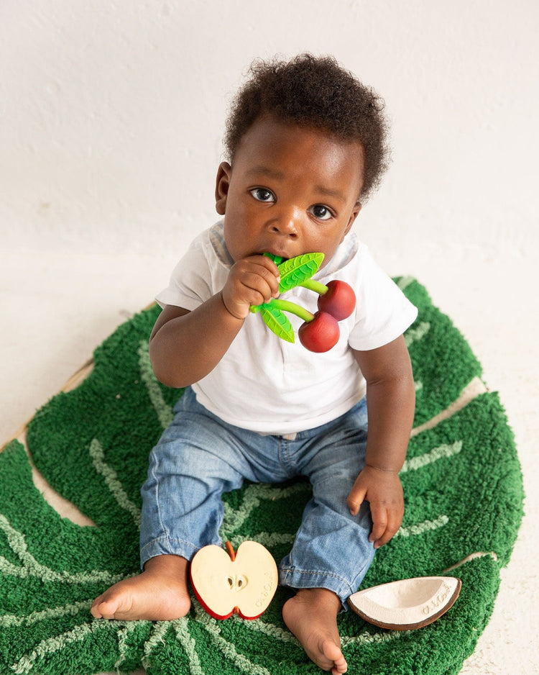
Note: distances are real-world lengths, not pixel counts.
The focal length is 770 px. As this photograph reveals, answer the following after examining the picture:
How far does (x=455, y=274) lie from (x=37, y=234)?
0.95 m

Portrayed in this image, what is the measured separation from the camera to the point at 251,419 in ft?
3.60

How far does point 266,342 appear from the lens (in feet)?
3.38

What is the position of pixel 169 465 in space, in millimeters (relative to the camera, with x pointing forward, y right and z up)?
(1101, -143, -183)

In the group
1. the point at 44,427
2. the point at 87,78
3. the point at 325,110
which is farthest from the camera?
the point at 87,78

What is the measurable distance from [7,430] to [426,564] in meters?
0.75

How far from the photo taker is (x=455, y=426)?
49.5 inches

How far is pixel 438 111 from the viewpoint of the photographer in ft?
5.13

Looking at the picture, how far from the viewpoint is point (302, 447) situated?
3.76 ft

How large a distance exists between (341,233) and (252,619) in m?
0.52

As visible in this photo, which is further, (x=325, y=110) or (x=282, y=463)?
(x=282, y=463)

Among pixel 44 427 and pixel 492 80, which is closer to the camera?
pixel 44 427

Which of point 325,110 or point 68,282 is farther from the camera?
point 68,282

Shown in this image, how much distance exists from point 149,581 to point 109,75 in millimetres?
991

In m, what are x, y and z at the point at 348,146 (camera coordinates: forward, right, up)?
(0.90, 0.09, 0.22)

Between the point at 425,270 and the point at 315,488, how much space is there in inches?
30.0

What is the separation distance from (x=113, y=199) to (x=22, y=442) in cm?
65

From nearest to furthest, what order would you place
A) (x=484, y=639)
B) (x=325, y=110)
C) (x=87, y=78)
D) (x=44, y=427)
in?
1. (x=325, y=110)
2. (x=484, y=639)
3. (x=44, y=427)
4. (x=87, y=78)

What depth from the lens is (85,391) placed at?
133 cm

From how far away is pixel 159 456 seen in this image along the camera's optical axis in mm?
1122

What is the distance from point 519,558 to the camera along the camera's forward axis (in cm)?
115

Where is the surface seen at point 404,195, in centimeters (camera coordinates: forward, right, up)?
(170, 30, 31)

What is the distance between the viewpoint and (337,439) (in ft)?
3.73
